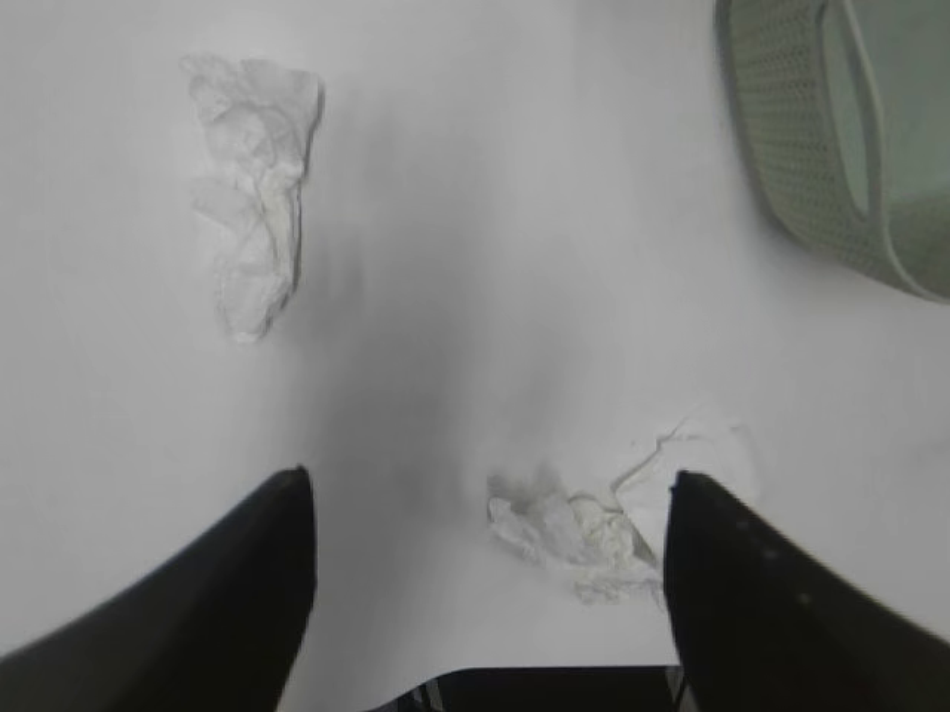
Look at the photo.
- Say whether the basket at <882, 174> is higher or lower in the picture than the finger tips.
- In the picture, the basket at <882, 174> appears higher than the finger tips.
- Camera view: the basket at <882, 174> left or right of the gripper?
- It's right for the basket at <882, 174>.
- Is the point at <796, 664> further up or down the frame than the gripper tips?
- In the frame, the point at <796, 664> appears further down.
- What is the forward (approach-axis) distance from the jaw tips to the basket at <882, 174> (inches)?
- Around 5.5 inches to go.
